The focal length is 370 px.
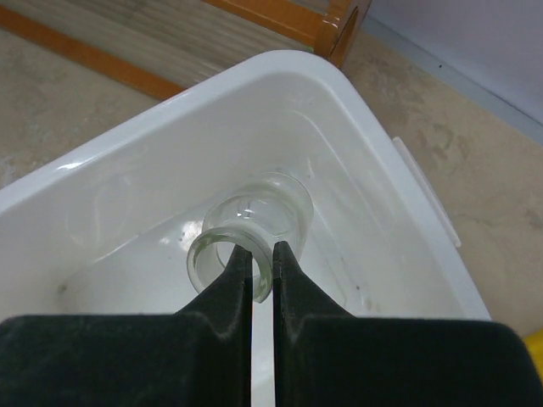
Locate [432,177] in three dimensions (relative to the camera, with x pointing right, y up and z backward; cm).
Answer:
(16.6, 2.7, -38.0)

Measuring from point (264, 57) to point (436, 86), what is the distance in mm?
262

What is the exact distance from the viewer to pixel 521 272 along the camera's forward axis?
36.9 centimetres

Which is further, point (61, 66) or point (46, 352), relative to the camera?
point (61, 66)

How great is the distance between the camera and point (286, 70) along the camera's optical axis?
0.670 ft

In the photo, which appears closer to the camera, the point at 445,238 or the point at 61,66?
the point at 445,238

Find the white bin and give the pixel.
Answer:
(30, 246)

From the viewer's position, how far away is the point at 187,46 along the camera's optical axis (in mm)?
394

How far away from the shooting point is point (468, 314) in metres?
0.196

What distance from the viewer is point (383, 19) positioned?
397 mm

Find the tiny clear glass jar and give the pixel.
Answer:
(266, 213)

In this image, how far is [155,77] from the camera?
375 mm

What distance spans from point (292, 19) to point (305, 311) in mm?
207

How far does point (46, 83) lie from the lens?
391 mm

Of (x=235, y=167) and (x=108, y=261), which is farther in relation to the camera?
(x=108, y=261)

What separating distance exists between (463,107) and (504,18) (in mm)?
93

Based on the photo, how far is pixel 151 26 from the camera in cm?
39.7

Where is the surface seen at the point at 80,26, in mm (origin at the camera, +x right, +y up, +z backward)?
(-209, 193, -397)

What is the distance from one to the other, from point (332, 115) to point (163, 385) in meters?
0.199
